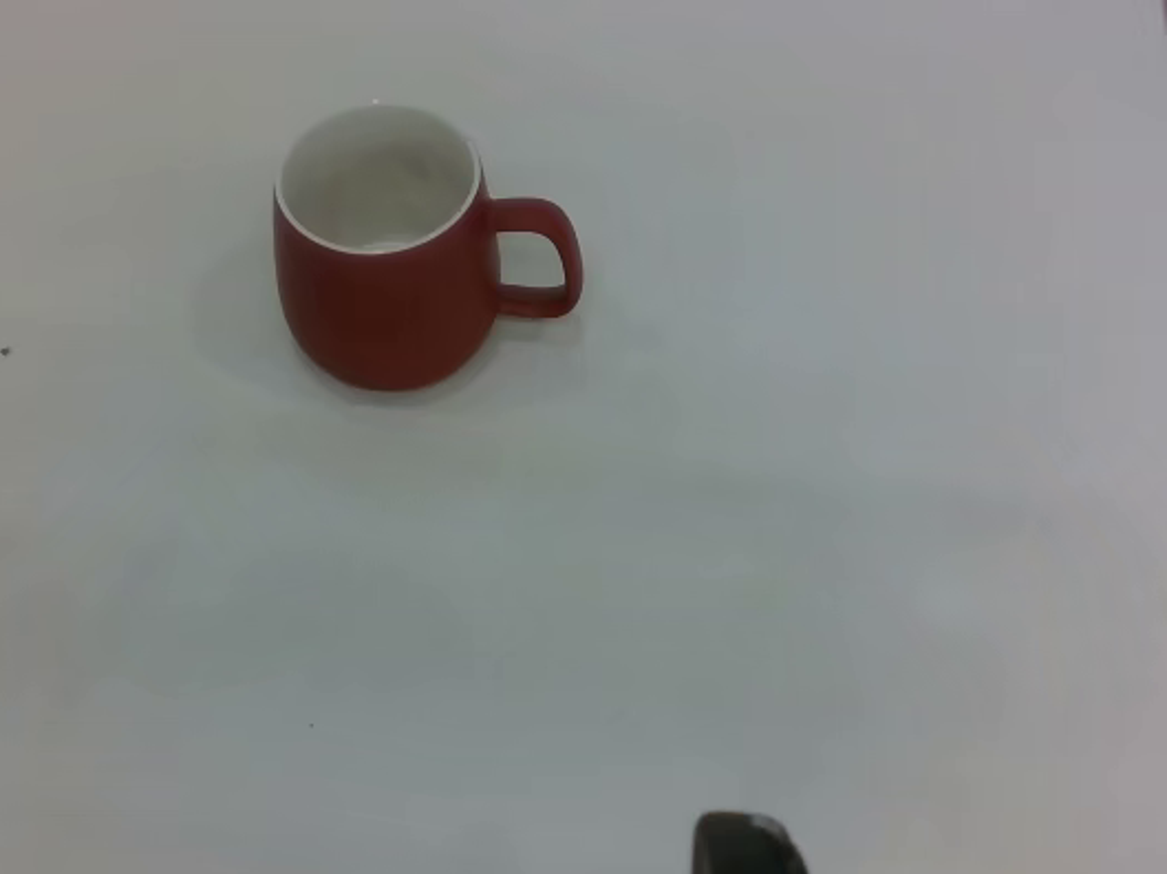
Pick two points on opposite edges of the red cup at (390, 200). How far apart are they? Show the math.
True size ≈ 10.9 cm
Edges: (344, 112), (472, 354)
Size in pixels = sqrt((472 - 344)^2 + (354 - 112)^2) = 274 px
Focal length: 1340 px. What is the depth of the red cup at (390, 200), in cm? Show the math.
Depth = focal length * true size / size in pixels = 1340 * 10.9 / 274 = 53.3 cm
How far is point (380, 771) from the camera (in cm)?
48.9
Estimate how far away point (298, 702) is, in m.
0.503
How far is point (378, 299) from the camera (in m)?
0.515
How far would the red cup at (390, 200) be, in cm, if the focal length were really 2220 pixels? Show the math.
Depth = focal length * true size / size in pixels = 2220 * 10.9 / 274 = 88.3 cm
